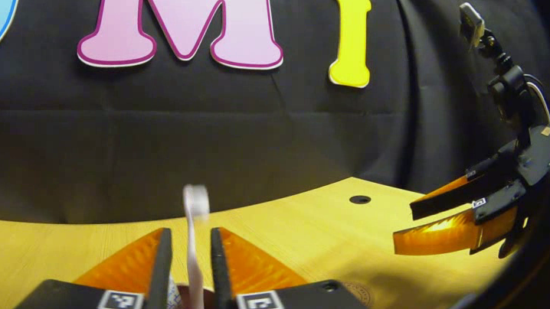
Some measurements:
what is distance of pixel x=184, y=142 to the camera
Use centimetres. Format: JSON
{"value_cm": 39.0}
Of pixel x=387, y=193 and pixel x=289, y=21, which one is farther from the camera? Format: JSON
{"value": "pixel x=387, y=193"}
Depth reading at pixel x=286, y=60? Use centimetres. Format: JSON
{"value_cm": 44.9}
Judge whether pixel x=98, y=222 lies more than 60 centimeters away from the camera. Format: JSON
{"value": false}
Tell me the distance from the viewpoint to pixel x=239, y=38. Use centimetres. Format: JSON
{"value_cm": 37.6}
Pixel x=230, y=125 — depth? Use centimetres. Format: JSON
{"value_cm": 42.7}
